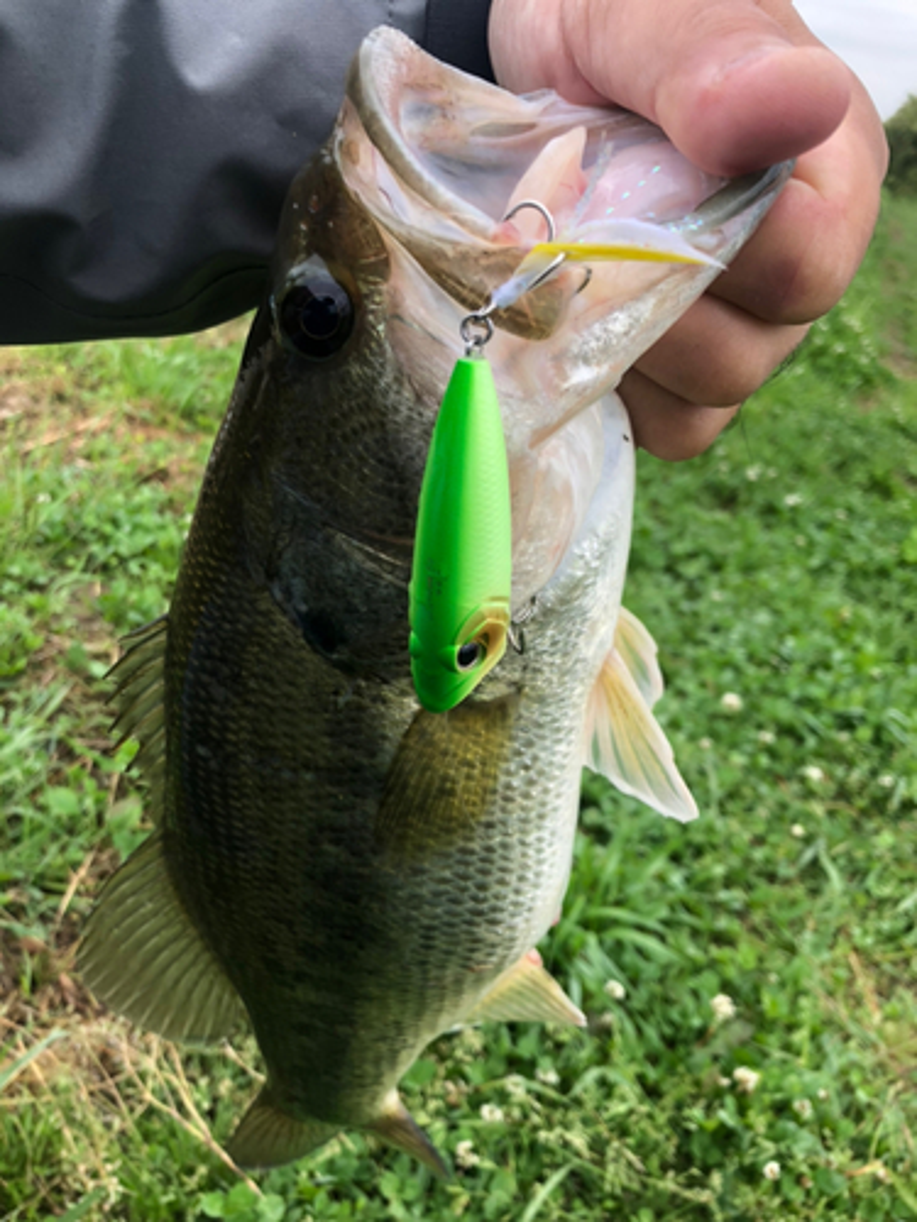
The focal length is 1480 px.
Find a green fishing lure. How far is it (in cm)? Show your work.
Position in the image: (480, 480)
Endpoints: (416, 690), (588, 226)
Span in pixels = sqrt((588 - 416)**2 + (690 - 226)**2) = 495 px
Real span ~ 10.0 cm
Distance = focal length * real span / span in pixels = 1480 * 10.0 / 495 = 29.9 cm
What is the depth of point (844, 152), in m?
0.36
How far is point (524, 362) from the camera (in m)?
0.34
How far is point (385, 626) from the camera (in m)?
0.38
